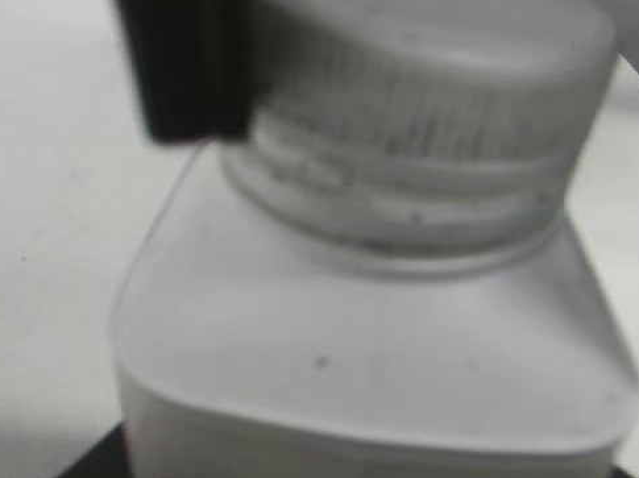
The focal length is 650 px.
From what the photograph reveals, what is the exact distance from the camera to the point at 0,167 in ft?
0.82

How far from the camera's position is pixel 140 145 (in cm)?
27.3

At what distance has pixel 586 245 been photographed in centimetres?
24.8

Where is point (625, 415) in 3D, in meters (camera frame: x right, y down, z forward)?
(0.080, 0.046, 0.172)

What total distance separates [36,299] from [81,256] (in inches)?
0.89

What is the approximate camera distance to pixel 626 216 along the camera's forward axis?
0.875 feet

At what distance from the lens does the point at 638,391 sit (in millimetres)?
190

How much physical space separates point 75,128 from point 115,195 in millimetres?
54

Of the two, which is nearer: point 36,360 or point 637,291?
point 36,360

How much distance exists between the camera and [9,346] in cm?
18.3

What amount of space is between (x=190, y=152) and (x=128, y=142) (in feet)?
0.09

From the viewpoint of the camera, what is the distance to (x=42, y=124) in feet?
0.91

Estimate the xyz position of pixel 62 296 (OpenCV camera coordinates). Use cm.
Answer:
(-7.8, 1.8, 20.0)

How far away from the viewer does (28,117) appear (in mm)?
280

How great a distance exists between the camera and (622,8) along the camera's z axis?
67.2cm

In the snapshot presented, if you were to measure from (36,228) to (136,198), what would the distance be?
36mm

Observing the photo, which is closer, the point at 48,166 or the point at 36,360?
the point at 36,360

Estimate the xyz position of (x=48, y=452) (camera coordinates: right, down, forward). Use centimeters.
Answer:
(-6.5, 5.1, 15.9)

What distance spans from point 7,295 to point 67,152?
0.08 meters

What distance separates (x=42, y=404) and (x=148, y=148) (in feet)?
0.43
